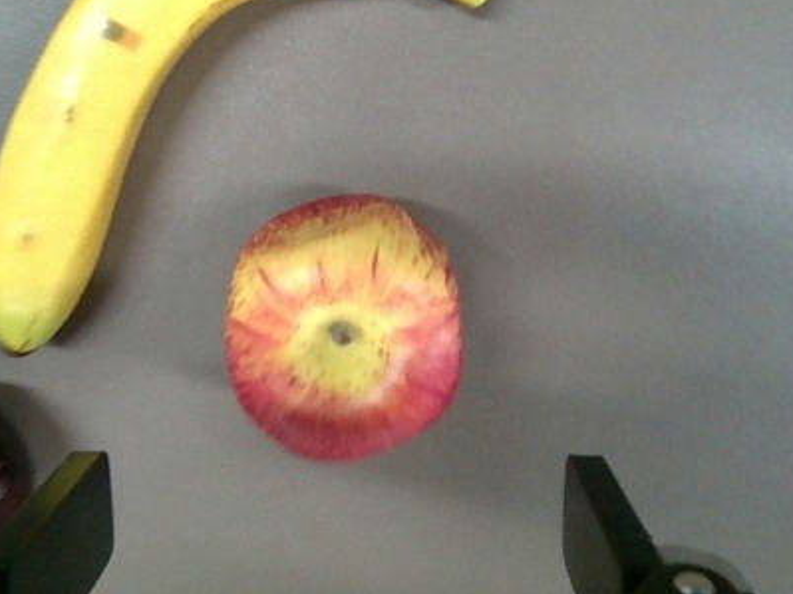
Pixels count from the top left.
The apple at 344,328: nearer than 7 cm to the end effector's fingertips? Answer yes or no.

yes

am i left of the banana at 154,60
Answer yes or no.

no

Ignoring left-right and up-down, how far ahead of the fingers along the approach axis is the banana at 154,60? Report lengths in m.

0.065 m forward.

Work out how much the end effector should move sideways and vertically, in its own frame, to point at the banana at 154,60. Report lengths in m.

0.056 m left; 0.099 m up.

